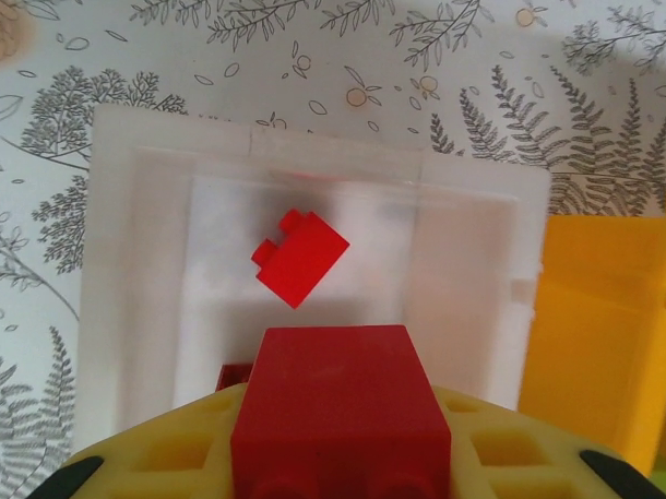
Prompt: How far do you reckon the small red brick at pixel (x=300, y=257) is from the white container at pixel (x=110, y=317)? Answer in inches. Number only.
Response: 2.6

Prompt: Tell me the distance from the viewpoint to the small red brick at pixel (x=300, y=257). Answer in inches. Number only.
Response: 6.0

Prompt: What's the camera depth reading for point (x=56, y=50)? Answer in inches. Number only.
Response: 6.5

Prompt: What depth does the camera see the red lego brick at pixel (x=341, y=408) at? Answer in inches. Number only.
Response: 2.8

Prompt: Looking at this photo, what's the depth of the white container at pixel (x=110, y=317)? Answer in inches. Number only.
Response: 4.1

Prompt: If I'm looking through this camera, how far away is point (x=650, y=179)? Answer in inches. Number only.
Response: 8.4

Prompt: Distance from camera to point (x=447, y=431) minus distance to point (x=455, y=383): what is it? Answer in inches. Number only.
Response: -3.0

